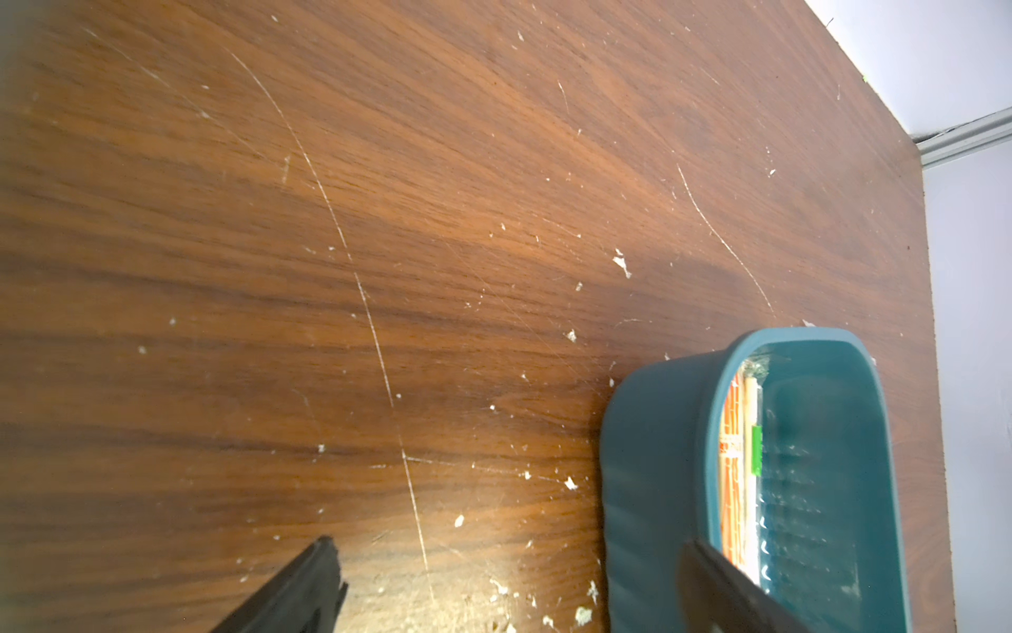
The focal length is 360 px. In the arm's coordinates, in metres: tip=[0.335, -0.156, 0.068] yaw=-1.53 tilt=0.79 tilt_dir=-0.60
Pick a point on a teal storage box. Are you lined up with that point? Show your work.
Teal storage box: pixel (827, 508)
Where the gripper would land if it went straight down: (439, 496)
Error right in the picture ≈ 0.229 m
Error up in the picture ≈ -0.027 m
Picture right, in the arm's axes = (cos(yaw), sin(yaw)) = (cos(-1.53), sin(-1.53)) = (0.041, -0.999)
Picture up, in the arm's axes = (-sin(yaw), cos(yaw)) = (0.999, 0.041)
Move = error right * picture right + error up * picture up = 0.229 * (0.041, -0.999) + (-0.027) * (0.999, 0.041) = (-0.018, -0.230) m
Goal = tip + move = (0.335, -0.156) + (-0.018, -0.230) = (0.317, -0.386) m
Distance to move = sqrt((-0.018)^2 + (-0.230)^2) = 0.231 m
Lined up (within 0.02 m)? 0.231 >= 0.02, so no
